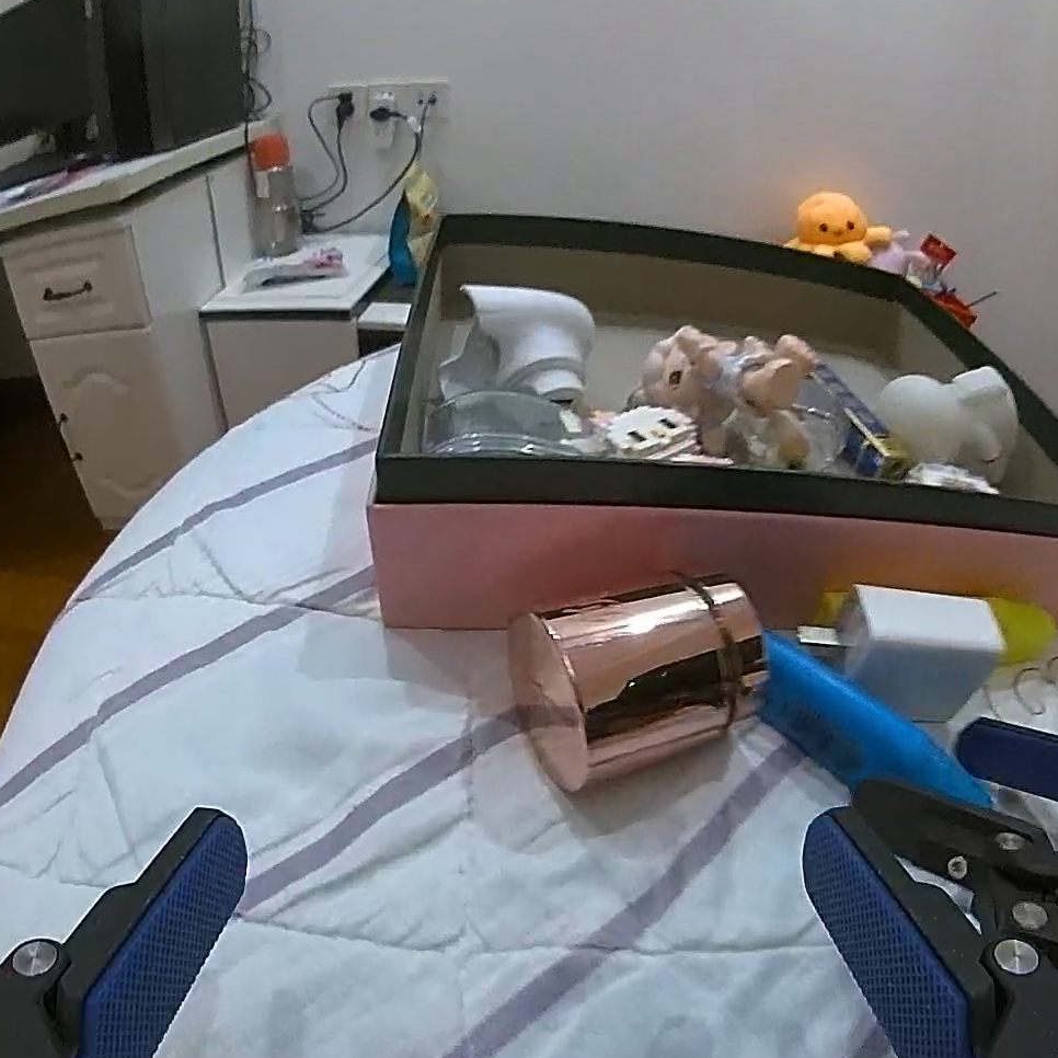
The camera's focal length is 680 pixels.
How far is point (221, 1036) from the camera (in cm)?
11.3
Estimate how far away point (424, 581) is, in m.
0.183
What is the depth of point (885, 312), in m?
0.337
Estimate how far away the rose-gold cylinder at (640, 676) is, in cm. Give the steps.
Actual size ~ 3.9 cm
Edge pixels: (624, 595), (658, 760)
Size in pixels = sqrt((658 - 624)**2 + (760 - 595)**2) = 168 px
Distance = focal length * actual size / size in pixels = 680 * 3.9 / 168 = 15.8 cm
